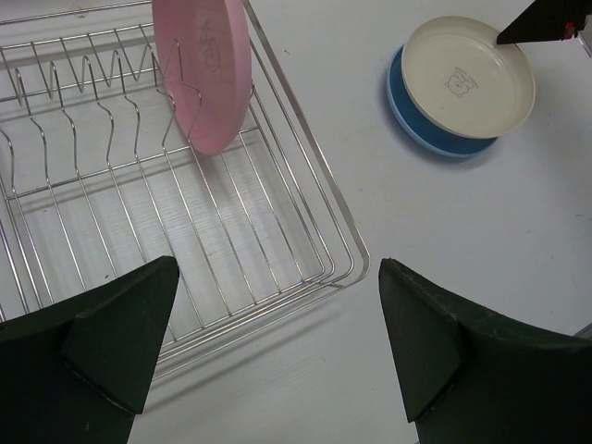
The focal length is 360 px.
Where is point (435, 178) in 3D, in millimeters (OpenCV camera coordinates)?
(210, -68, 520)

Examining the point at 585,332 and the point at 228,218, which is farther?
the point at 585,332

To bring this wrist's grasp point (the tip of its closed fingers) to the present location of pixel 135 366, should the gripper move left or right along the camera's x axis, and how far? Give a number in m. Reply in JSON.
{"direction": "left", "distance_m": 0.043}

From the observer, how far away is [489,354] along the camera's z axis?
0.066 meters

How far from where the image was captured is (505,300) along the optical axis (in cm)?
49.8

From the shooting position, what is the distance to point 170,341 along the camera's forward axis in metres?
0.382

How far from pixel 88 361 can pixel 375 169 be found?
457 millimetres

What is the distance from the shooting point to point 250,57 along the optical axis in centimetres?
29.0

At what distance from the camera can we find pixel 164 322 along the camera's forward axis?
0.139 m

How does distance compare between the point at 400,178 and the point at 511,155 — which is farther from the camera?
the point at 511,155

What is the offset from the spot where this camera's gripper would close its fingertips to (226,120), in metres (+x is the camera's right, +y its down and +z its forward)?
(-0.053, -0.114, 0.189)

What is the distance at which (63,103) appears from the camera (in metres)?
0.415

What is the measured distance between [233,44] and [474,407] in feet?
0.915

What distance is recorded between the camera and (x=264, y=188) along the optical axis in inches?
17.81

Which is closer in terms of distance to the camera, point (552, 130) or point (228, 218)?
point (228, 218)

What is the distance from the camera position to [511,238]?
527 mm

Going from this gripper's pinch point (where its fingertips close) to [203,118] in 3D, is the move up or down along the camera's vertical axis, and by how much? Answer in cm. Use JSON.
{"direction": "up", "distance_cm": 13.0}

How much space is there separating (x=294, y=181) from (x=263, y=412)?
0.268 metres

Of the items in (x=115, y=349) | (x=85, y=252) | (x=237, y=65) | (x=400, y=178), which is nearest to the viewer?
(x=115, y=349)

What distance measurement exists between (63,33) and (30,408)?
1.665ft

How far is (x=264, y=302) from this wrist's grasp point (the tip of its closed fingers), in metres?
0.278

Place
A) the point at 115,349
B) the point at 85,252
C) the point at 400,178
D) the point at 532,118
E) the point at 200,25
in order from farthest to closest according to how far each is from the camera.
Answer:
the point at 532,118 > the point at 400,178 > the point at 85,252 > the point at 200,25 > the point at 115,349

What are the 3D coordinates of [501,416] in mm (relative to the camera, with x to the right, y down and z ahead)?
(39, 35, 66)

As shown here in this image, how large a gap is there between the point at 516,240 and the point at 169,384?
0.504 metres

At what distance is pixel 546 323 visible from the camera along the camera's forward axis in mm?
504

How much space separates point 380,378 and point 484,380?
15.62 inches

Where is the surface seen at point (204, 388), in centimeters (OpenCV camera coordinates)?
(-8.8, 17.0, 37.9)
